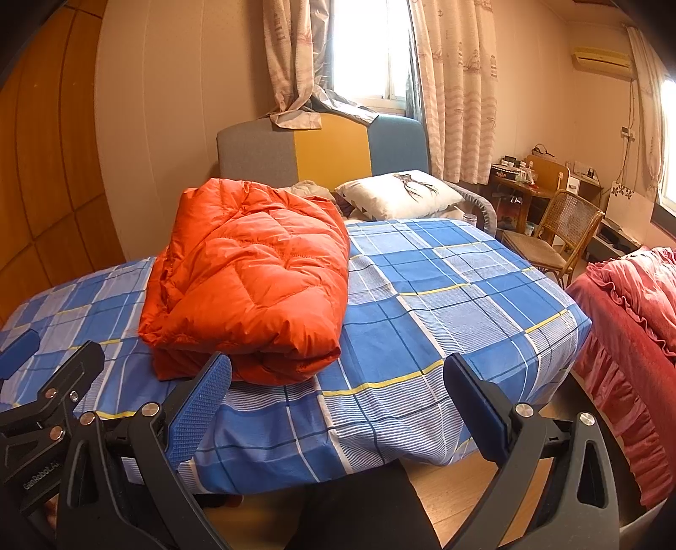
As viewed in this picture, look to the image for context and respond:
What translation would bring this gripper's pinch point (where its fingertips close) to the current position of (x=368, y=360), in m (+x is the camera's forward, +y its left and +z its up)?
(0.199, -0.038, -0.061)

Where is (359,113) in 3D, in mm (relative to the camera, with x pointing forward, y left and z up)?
(1161, -109, 892)

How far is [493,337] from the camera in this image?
348 mm

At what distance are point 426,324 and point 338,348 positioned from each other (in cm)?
18.7

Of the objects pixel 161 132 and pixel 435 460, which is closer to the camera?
pixel 435 460

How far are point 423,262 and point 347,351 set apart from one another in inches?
11.41

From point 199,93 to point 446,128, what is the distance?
1.482 metres

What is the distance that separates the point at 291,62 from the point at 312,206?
108.9cm

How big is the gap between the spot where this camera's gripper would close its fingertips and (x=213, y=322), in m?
0.152

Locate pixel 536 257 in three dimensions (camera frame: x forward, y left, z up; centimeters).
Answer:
(97.6, -93.1, 12.8)

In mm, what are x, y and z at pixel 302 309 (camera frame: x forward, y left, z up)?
(244, 34, -24)

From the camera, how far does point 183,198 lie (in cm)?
30.7

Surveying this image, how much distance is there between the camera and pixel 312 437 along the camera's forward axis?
0.757 ft

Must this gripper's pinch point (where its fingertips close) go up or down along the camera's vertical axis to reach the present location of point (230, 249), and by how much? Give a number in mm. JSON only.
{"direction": "up", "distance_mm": 75}

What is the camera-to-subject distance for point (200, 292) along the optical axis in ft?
0.784

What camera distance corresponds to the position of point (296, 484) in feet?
0.708

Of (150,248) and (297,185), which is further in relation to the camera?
(150,248)

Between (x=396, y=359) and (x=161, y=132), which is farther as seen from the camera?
(x=161, y=132)

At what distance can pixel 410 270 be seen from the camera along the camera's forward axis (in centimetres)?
51.0

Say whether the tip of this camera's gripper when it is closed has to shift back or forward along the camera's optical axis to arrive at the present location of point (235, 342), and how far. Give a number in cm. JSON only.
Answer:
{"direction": "forward", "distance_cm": 9.8}

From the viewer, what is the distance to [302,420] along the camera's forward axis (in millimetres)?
247

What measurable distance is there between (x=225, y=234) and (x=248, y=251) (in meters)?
0.046

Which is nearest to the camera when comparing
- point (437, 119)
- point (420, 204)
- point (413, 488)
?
point (413, 488)

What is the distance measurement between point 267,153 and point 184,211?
37.49 inches

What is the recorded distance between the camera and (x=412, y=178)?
1067mm

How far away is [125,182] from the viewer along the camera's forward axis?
116.8 centimetres

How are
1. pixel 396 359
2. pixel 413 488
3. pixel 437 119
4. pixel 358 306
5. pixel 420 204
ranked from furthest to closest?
pixel 437 119 → pixel 420 204 → pixel 358 306 → pixel 396 359 → pixel 413 488
